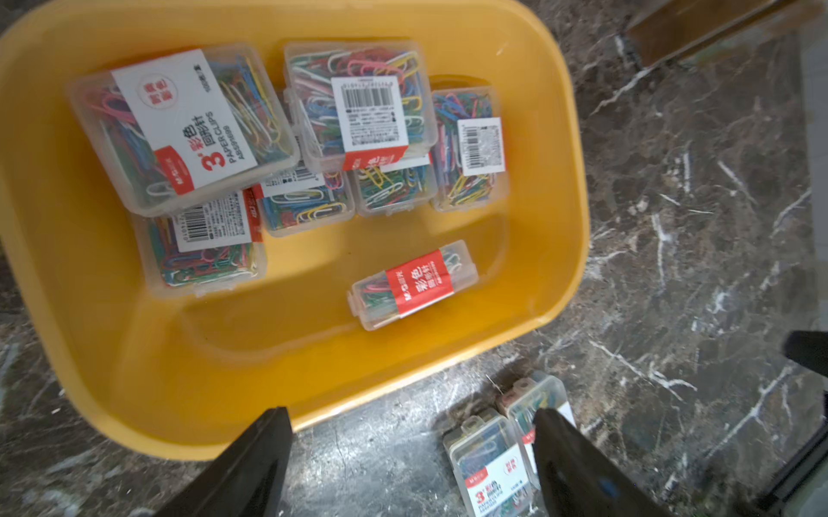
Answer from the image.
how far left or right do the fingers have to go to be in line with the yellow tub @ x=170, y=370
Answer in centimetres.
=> 11.2 cm left
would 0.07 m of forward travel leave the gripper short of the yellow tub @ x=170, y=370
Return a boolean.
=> false
